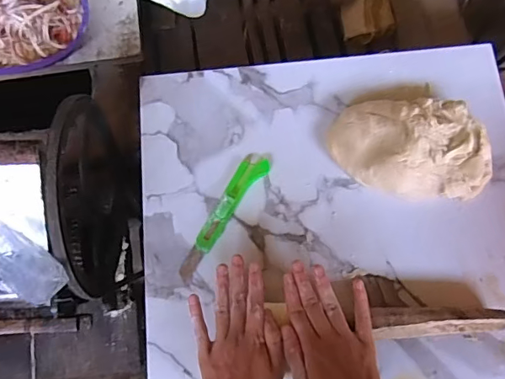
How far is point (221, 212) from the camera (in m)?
0.604
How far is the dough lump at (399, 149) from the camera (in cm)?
60.8
